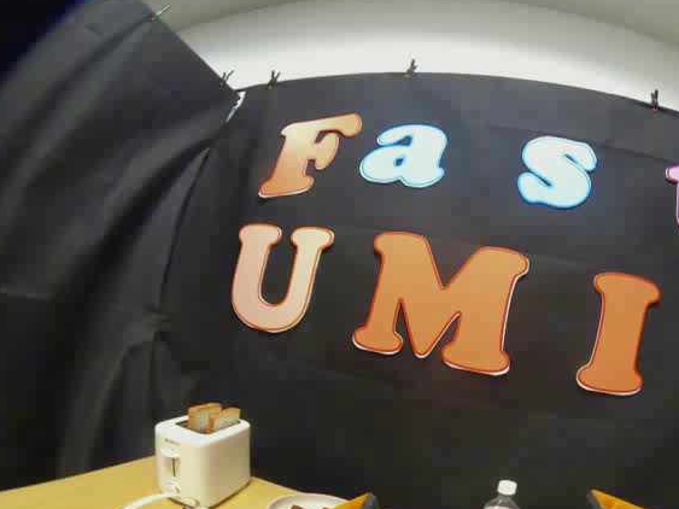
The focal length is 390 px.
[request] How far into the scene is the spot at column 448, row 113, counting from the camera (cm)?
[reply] 97.3cm
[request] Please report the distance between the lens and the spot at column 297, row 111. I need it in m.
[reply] 1.167m
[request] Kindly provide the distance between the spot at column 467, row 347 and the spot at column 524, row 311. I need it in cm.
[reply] 14.7cm
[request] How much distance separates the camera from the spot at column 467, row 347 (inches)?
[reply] 29.5in
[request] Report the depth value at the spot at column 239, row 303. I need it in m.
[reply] 0.996m
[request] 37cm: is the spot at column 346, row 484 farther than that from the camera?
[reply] yes
